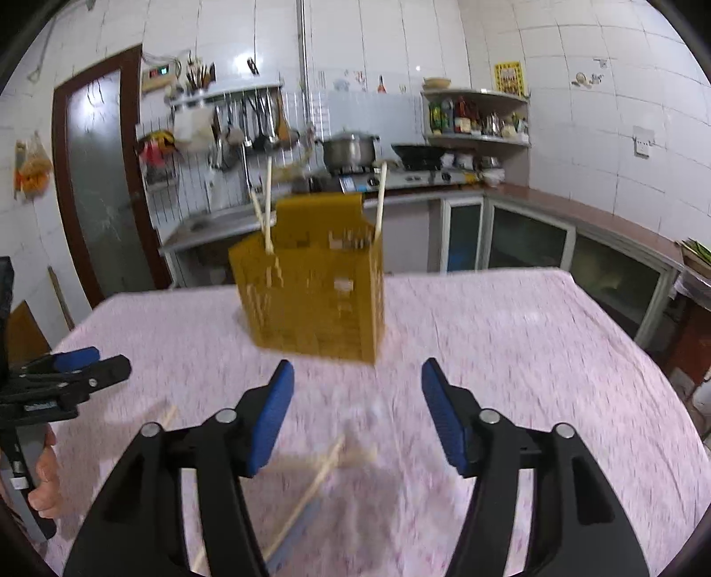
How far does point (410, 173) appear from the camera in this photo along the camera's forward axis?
46.14 inches

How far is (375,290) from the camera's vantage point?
0.262m

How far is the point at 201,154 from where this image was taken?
113.9cm

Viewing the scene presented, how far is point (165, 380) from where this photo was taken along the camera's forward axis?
267 millimetres

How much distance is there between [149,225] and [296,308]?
144.5cm

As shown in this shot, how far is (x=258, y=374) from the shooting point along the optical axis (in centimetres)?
28.4

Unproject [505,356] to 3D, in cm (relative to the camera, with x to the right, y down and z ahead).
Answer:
(16.9, 7.4, 27.3)

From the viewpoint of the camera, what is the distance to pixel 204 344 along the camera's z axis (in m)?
0.330

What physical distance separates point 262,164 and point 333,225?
123.1 cm

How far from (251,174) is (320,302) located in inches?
50.20

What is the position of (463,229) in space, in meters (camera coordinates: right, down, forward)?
(0.570, -0.331, 1.349)

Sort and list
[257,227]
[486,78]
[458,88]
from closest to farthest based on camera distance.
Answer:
1. [257,227]
2. [458,88]
3. [486,78]

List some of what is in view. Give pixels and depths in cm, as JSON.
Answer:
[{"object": "yellow perforated plastic utensil holder", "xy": [310, 302], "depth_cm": 26.9}]

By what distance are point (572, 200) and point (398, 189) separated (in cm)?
114.5

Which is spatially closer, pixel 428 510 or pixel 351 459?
pixel 428 510

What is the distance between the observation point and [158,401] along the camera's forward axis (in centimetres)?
23.7

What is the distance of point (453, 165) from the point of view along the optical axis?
1.622m

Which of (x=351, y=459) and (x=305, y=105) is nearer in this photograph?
(x=351, y=459)
